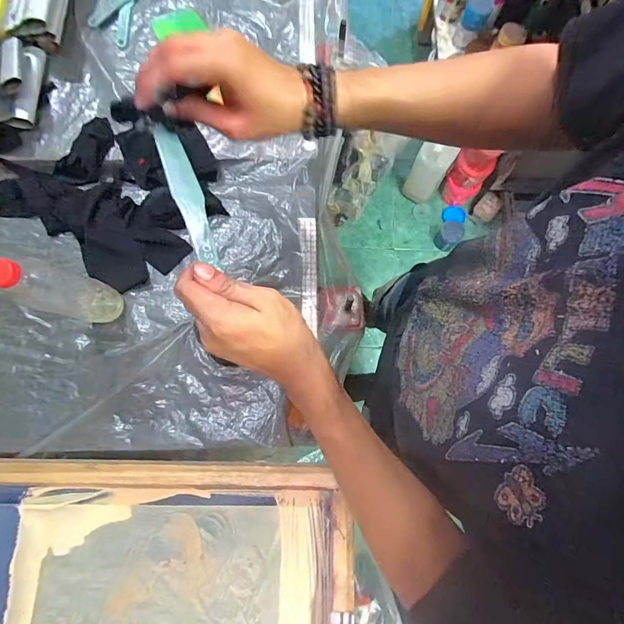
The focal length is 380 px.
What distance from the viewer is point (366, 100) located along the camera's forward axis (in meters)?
0.349

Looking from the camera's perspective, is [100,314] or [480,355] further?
[100,314]

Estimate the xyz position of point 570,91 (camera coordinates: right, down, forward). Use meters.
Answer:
(0.217, -0.185, 0.320)

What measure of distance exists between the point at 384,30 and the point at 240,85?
204.8cm

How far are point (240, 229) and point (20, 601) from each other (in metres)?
0.659

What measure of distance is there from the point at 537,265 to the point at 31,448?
0.728m

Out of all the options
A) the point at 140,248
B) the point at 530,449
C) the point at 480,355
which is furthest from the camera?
the point at 140,248

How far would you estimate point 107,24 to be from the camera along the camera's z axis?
30.30 inches

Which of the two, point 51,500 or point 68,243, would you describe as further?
point 68,243

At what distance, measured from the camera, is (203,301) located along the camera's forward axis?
0.296 meters

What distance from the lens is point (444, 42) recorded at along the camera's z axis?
1.500 meters

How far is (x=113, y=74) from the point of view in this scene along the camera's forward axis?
2.451 ft

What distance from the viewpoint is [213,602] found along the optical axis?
1.811ft

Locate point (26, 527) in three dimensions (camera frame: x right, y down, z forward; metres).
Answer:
(-0.434, 0.329, 0.584)

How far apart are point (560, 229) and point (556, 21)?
1.712 m

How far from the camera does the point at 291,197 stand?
67.7 cm

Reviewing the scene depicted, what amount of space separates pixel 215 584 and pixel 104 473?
0.758 feet

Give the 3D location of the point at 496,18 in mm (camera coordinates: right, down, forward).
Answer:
(681, -1080, 1421)

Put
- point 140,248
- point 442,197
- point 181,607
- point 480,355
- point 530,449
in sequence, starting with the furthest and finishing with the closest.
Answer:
point 442,197, point 140,248, point 181,607, point 480,355, point 530,449

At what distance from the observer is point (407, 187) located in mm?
1560

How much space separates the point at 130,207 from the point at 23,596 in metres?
0.621

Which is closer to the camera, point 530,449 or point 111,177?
point 530,449

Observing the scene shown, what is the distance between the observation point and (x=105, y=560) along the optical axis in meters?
0.569
